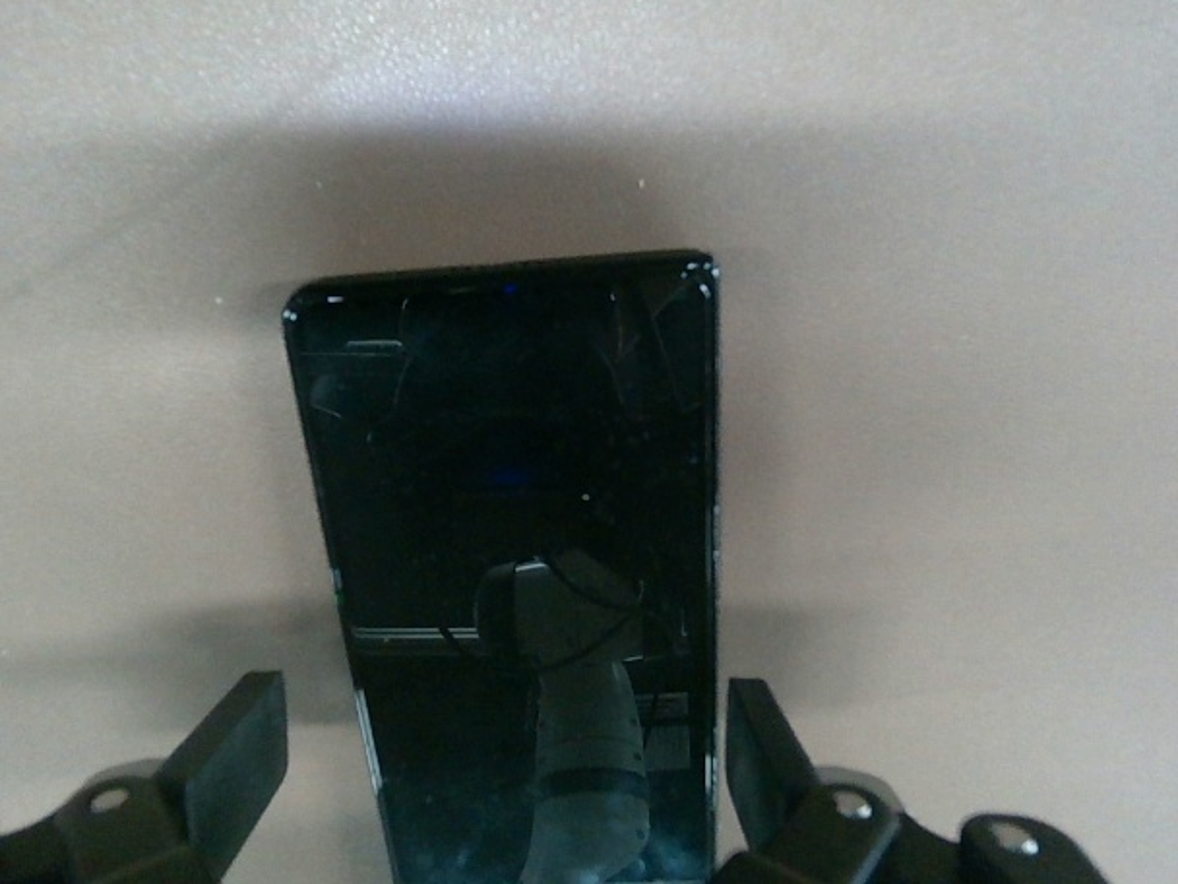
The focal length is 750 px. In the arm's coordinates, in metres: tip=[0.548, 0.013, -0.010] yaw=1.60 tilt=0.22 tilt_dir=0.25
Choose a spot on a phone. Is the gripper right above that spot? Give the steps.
Phone: pixel (508, 419)
Where the gripper would land: (513, 694)
Gap right in the picture: about 0.001 m
Gap up in the picture: about 0.069 m
Picture right, in the arm's axes = (cos(yaw), sin(yaw)) = (cos(1.60), sin(1.60)) = (-0.029, 1.000)
Picture up, in the arm's axes = (-sin(yaw), cos(yaw)) = (-1.000, -0.029)
Move = gap right * picture right + gap up * picture up = 0.001 * (-0.029, 1.000) + 0.069 * (-1.000, -0.029) = (-0.069, -0.001) m
Goal = tip + move = (0.548, 0.013) + (-0.069, -0.001) = (0.479, 0.012) m
Distance to move = sqrt((-0.069)^2 + (-0.001)^2) = 0.069 m
Lined up (within 0.02 m)? 0.069 >= 0.02, so no
